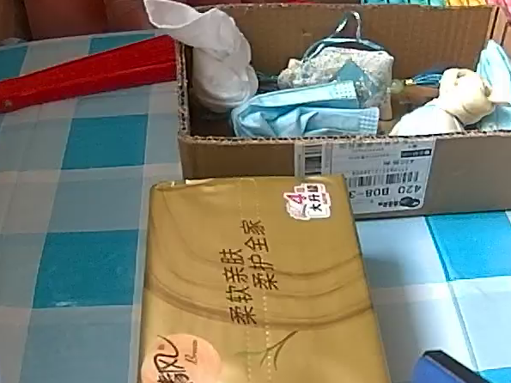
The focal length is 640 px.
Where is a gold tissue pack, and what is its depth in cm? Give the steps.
Location: (256, 314)
Opposite edges: (138, 338), (378, 327)
Apparent size = √((378 - 138)² + (338 - 327)²) = 240 px
Physical size ≈ 9.4 cm
Depth = focal length × physical size / apparent size = 640 × 9.4 / 240 = 25.1 cm
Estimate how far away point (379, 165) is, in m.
0.33
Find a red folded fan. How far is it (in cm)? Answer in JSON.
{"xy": [84, 75], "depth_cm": 47.8}
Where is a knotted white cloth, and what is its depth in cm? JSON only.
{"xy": [216, 49], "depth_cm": 37.7}
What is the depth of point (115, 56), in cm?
49.0
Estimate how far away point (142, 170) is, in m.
0.41
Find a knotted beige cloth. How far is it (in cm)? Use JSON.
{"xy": [460, 91], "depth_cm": 34.1}
